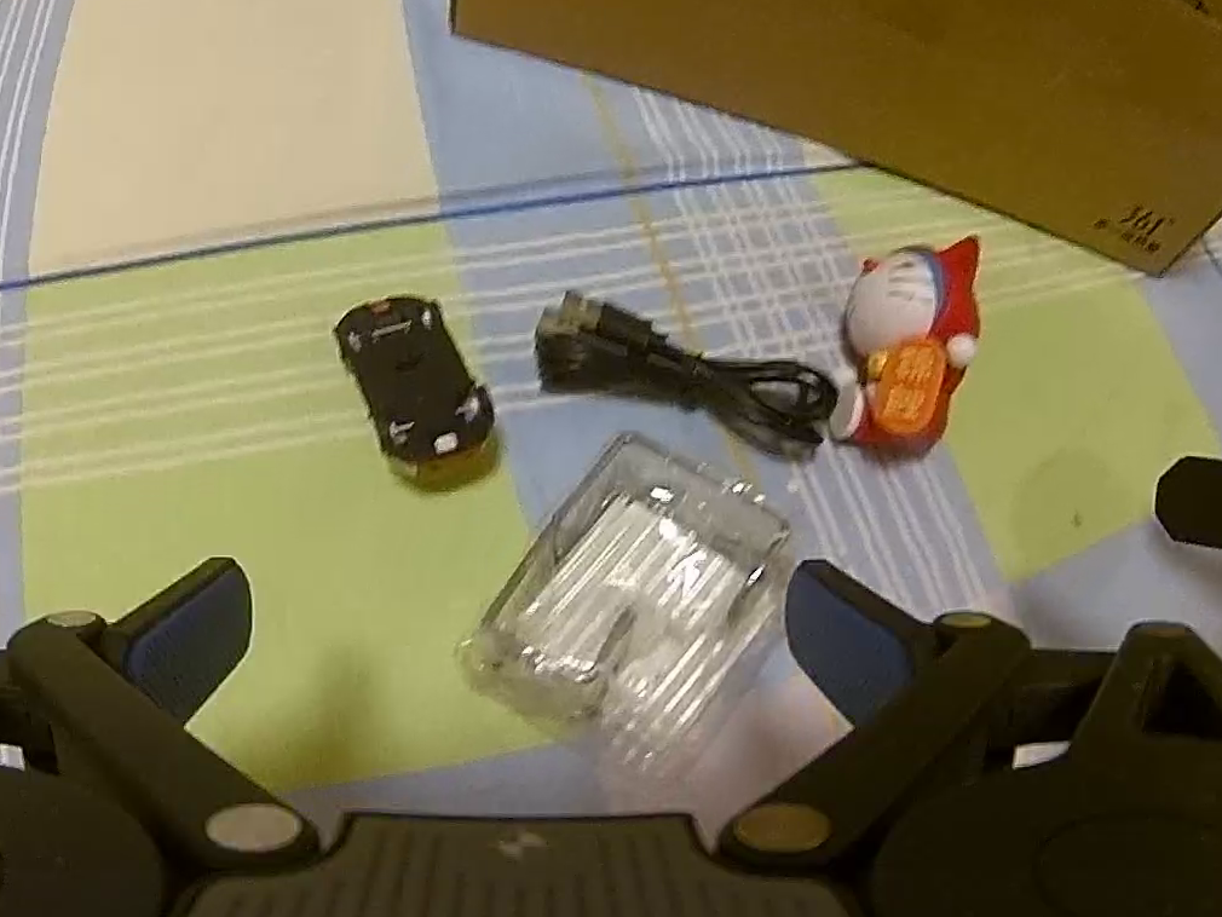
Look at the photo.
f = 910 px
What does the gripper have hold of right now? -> The gripper isn't holding anything; its jaws are open.
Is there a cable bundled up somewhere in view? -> Yes, a black cable is bundled up near the middle.
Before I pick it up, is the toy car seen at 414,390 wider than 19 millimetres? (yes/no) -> yes
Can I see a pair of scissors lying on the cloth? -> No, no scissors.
